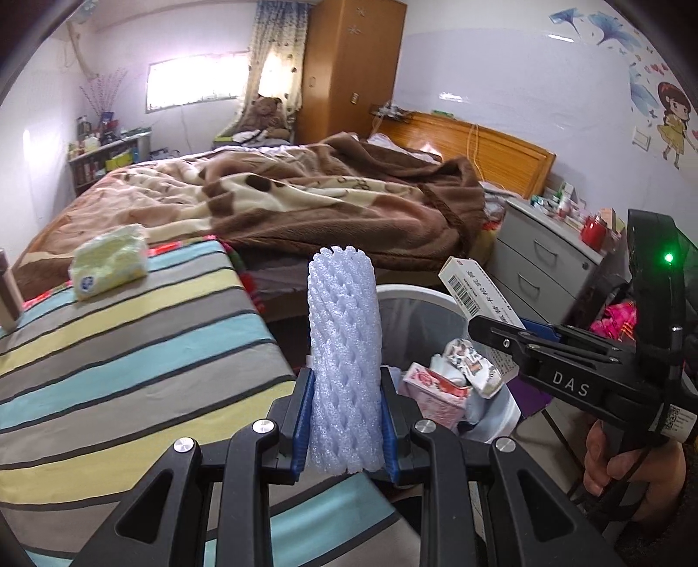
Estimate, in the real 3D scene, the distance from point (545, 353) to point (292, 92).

107 inches.

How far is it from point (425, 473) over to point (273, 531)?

6 inches.

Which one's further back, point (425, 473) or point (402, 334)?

Point (402, 334).

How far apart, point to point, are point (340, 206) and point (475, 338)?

24 inches.

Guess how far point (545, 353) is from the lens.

4 inches.

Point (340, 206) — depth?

27 inches.

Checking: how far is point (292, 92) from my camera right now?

73 inches.

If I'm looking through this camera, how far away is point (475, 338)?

7 inches.

